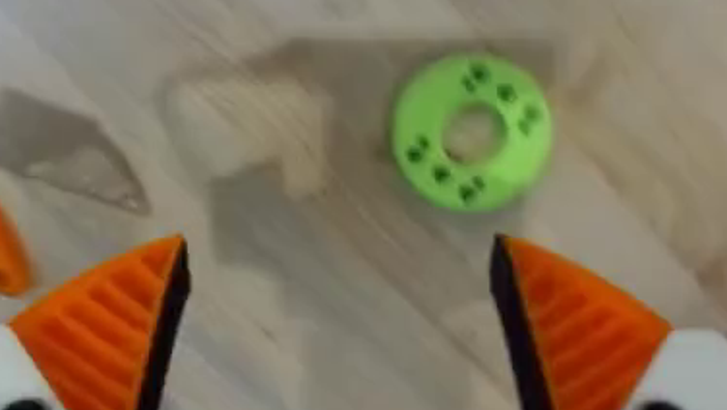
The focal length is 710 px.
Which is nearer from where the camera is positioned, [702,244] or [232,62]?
[232,62]

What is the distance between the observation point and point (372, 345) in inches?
17.13

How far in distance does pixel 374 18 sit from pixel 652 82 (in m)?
0.167

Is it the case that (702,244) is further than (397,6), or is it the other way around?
(702,244)

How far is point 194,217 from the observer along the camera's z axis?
0.411 meters

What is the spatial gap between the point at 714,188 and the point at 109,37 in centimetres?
36.5

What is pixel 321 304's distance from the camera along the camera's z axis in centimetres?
42.7

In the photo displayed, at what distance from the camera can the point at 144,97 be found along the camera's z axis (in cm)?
39.6

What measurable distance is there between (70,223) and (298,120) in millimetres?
146

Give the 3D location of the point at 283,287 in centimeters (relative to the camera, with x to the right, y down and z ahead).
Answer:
(-4.9, 5.0, 42.3)

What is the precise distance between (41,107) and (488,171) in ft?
0.829

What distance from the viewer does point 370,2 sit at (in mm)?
399

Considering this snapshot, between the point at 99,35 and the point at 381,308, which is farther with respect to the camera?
the point at 381,308

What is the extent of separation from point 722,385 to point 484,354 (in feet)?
1.082

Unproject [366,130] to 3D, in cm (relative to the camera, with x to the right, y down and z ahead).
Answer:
(0.1, -4.3, 41.1)

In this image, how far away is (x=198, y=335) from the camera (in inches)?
16.69

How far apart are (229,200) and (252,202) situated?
1.4 centimetres

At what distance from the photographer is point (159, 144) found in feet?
1.318

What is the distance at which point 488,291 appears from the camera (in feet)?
1.428

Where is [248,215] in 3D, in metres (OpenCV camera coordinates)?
(-0.068, 0.006, 0.414)

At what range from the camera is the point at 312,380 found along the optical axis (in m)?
0.436
